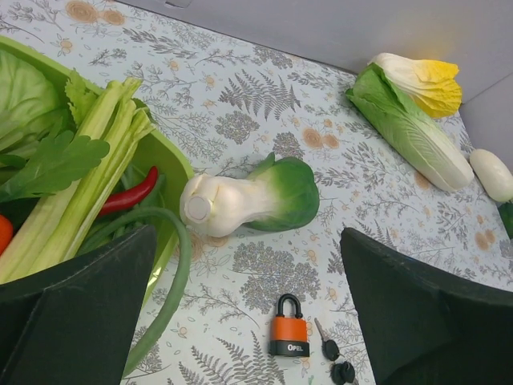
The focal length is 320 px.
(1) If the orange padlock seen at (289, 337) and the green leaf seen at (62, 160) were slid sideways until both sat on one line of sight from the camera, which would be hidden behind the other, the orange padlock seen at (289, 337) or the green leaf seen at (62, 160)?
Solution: The orange padlock.
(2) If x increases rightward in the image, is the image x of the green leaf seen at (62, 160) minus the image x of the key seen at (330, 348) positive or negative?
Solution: Negative.
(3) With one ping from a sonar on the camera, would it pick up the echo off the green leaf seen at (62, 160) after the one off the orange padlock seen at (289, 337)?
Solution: No.
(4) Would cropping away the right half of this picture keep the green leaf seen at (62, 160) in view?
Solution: Yes.
